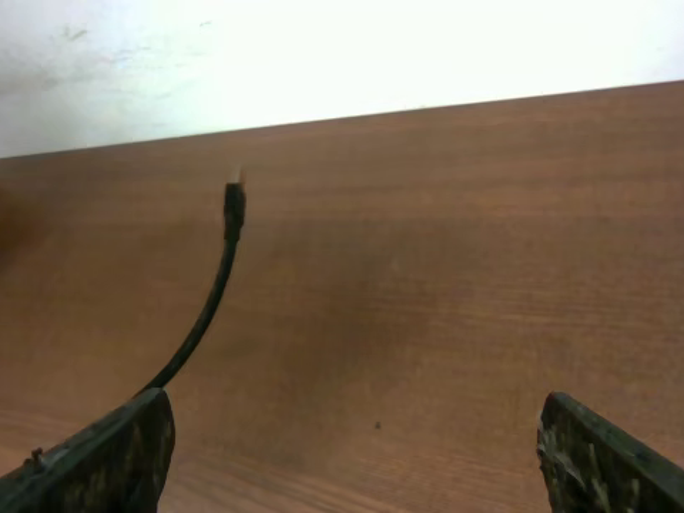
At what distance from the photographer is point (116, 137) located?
0.72 m

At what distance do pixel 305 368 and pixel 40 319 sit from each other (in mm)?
384

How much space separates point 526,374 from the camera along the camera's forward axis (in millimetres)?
326

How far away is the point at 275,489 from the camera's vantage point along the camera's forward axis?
1.160ft

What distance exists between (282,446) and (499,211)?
0.27 metres

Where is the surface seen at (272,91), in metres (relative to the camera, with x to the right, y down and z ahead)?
(-0.081, -0.195, 0.550)

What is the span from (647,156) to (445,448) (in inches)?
11.43

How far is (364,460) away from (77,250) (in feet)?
1.61

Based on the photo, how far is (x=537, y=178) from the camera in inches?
15.98

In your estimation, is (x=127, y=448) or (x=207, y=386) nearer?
(x=127, y=448)

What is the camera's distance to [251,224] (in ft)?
1.70

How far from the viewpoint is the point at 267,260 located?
0.48 metres

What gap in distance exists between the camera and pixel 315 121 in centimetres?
57.1

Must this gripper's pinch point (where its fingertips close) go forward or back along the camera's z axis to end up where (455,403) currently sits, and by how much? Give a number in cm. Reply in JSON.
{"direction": "forward", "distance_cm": 24.0}

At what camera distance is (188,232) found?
21.75 inches

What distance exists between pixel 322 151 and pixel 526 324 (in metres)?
0.30

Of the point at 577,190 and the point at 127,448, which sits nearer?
the point at 127,448

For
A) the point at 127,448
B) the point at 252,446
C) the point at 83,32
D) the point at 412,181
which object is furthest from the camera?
the point at 83,32

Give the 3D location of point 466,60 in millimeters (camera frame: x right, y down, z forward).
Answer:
(122, -191, 445)

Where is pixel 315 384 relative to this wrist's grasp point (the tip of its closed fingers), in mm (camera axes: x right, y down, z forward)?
(-24, 72, 291)

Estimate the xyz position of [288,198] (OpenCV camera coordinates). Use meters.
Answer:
(-0.059, -0.064, 0.517)

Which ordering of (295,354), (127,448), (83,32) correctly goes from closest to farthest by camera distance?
(127,448)
(295,354)
(83,32)

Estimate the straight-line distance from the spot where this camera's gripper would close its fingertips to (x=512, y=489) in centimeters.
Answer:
25.3

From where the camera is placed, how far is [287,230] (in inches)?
19.41

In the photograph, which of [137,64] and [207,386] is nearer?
[207,386]

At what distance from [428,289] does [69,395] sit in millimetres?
389

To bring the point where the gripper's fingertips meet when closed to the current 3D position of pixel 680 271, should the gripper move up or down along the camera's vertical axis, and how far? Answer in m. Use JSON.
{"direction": "up", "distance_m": 0.024}
